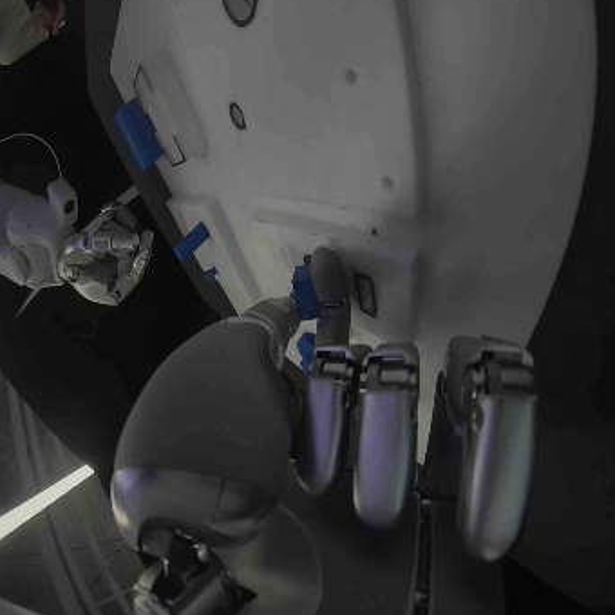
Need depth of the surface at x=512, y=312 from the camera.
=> 7.5 centimetres.
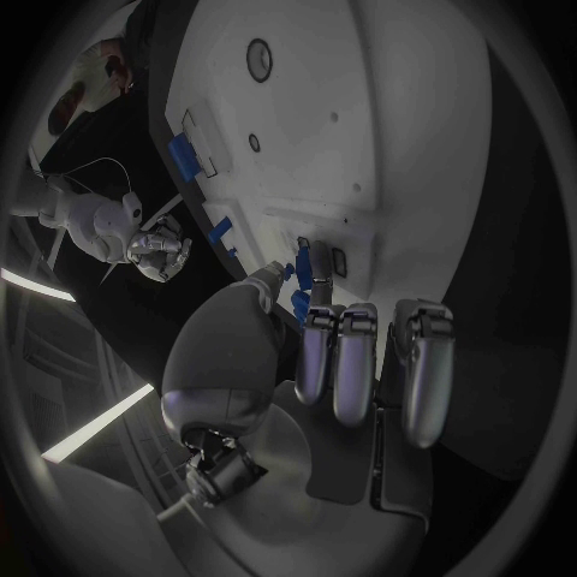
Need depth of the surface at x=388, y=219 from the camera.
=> 8.0 centimetres.
